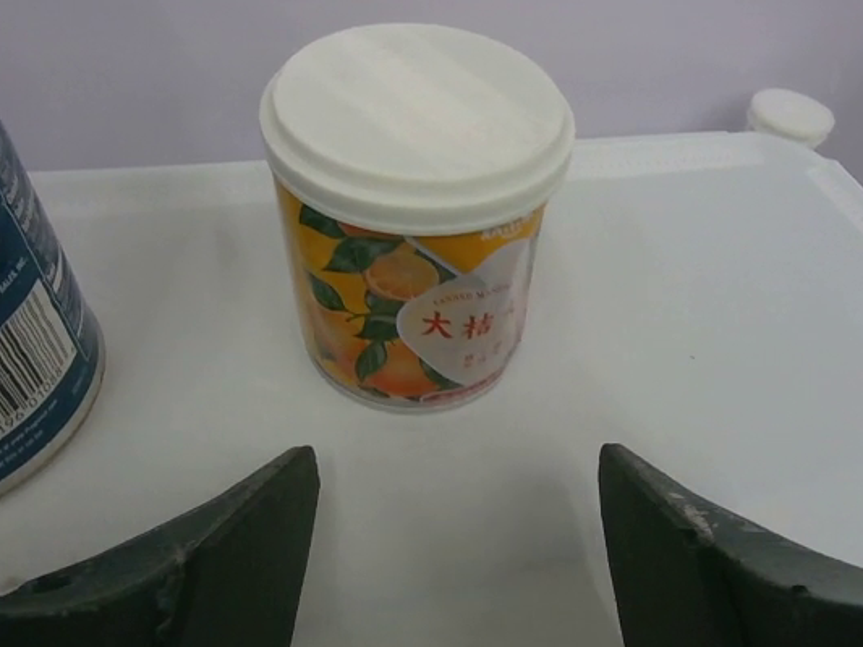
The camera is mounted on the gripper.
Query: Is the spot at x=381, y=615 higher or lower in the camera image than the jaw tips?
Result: The spot at x=381, y=615 is lower in the camera image.
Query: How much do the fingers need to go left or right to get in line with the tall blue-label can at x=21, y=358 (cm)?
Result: Close to 9.0 cm to the left.
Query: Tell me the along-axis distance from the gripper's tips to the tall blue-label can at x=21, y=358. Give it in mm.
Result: The tall blue-label can at x=21, y=358: 6 mm.
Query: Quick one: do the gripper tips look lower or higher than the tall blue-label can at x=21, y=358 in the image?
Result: The gripper tips are lower in the image.
